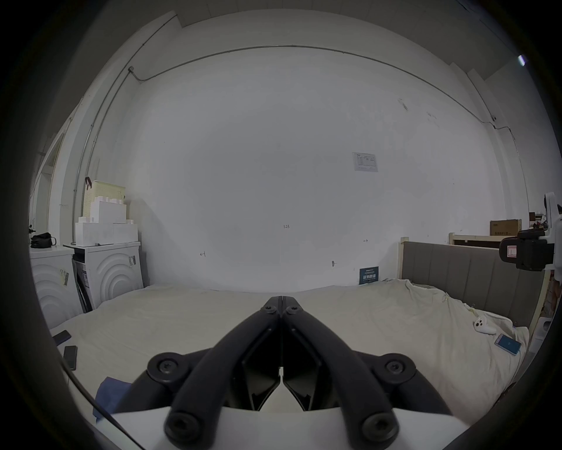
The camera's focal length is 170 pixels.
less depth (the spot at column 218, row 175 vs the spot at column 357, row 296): The spot at column 357, row 296.
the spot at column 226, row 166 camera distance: 1189 mm.
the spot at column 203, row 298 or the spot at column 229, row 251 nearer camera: The spot at column 203, row 298.
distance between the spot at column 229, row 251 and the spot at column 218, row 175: 587 mm.
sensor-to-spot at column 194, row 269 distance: 1166 mm.
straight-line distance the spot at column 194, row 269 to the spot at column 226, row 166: 843 mm.
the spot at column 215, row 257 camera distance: 1169 mm.
